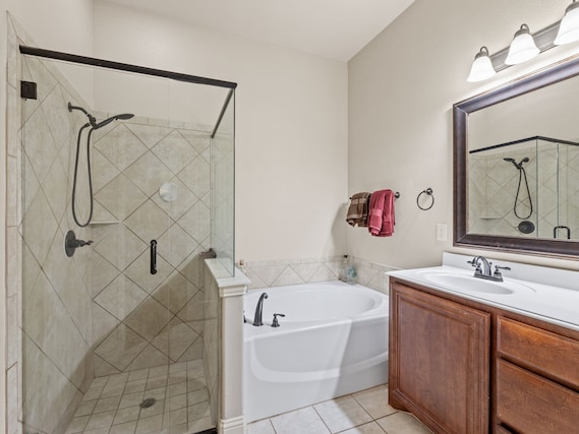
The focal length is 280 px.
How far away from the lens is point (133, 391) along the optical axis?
160 centimetres

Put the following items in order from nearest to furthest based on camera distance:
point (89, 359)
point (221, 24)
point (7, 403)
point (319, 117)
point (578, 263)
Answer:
point (7, 403), point (578, 263), point (89, 359), point (221, 24), point (319, 117)

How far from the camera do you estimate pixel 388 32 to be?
2.39 meters

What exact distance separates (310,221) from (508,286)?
5.42ft

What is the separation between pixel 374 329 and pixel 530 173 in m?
1.30

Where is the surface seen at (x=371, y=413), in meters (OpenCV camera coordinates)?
(0.49, 1.18, 1.68)

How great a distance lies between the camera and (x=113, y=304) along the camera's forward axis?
169cm

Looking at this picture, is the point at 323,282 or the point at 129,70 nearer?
the point at 129,70

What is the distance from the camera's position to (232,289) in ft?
4.56

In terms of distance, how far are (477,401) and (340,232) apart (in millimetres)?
1836

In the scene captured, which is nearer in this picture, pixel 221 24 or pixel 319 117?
pixel 221 24

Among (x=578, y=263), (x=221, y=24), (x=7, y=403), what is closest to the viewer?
(x=7, y=403)

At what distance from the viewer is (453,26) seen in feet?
6.14

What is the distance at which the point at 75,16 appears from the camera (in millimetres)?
1711

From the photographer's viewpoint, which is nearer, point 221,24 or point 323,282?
point 221,24

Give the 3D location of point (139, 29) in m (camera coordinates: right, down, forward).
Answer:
(-1.19, -1.48, 2.16)

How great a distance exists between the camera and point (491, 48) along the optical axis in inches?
65.2

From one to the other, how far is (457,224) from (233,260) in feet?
4.78

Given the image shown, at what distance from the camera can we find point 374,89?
2556 millimetres

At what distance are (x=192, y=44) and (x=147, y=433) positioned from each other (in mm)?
2761

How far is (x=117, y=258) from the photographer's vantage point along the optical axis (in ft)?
5.46

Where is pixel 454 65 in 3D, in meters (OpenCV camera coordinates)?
(1.10, -1.01, 1.87)

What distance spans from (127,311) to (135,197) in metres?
0.72
